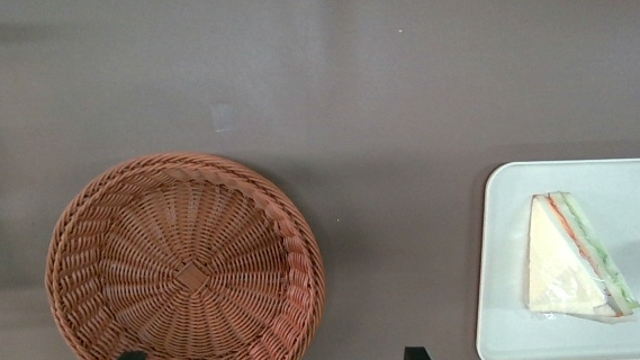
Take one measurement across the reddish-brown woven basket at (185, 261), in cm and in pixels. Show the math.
Actual size ≈ 29.3 cm
Edge pixels: (63, 214), (308, 341)
Size in the image = √((308 - 63)² + (341 - 214)²) = 276 px
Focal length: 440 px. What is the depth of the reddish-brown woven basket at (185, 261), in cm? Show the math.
Distance from the camera = focal length × actual size / size in the image = 440 × 29.3 / 276 = 46.7 cm
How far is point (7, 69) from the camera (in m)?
0.473
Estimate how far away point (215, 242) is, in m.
0.505
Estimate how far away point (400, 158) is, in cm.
50.8
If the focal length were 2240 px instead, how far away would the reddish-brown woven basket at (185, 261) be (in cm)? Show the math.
Distance from the camera = focal length × actual size / size in the image = 2240 × 29.3 / 276 = 237.8 cm
